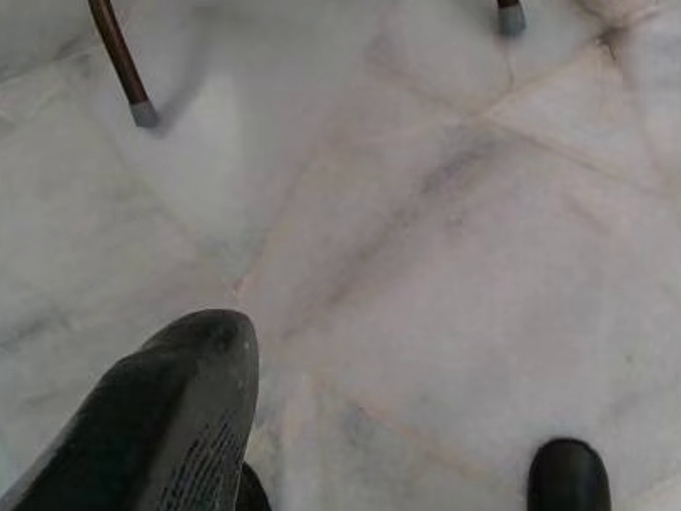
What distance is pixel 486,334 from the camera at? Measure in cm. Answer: 61.6
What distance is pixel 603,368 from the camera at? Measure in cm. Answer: 57.8
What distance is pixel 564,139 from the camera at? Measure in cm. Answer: 62.8
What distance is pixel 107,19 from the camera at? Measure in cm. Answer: 72.6
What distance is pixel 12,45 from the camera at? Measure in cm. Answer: 88.4
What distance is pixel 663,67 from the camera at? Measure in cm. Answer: 61.2
